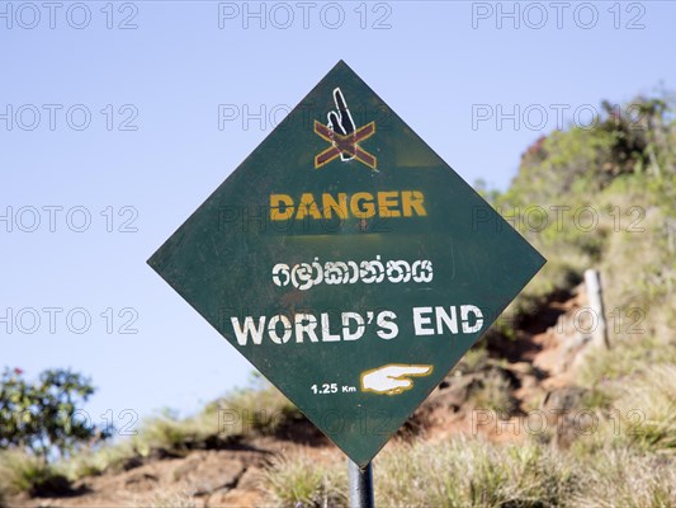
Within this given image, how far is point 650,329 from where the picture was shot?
15.0m

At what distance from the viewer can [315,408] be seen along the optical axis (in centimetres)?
413

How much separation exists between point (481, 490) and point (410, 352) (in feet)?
11.1

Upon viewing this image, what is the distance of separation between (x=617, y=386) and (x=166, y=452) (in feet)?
20.3

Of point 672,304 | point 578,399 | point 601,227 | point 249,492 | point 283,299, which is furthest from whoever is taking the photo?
point 601,227

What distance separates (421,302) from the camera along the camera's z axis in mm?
4318

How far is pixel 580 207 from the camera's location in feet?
74.2

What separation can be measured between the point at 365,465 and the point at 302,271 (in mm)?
1008

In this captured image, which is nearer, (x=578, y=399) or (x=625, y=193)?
(x=578, y=399)

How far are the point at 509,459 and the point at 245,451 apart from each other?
419cm

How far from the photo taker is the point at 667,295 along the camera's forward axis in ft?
51.8

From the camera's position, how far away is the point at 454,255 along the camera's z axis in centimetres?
442

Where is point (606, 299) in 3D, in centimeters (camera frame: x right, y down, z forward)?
(545, 91, 1710)

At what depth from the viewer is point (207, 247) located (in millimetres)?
4293

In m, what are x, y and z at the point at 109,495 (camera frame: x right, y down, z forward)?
(-2.69, 2.84, 9.97)

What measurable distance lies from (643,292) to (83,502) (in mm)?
11206

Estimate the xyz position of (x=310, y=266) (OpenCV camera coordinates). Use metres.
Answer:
(-0.14, 0.06, 4.29)

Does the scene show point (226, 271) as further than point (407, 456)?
No

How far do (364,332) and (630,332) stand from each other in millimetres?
11922

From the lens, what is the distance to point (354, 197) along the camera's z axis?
14.5ft

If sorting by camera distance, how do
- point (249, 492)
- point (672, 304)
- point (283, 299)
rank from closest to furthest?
point (283, 299) → point (249, 492) → point (672, 304)

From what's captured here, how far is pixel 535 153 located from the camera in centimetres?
3387

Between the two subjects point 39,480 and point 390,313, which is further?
point 39,480
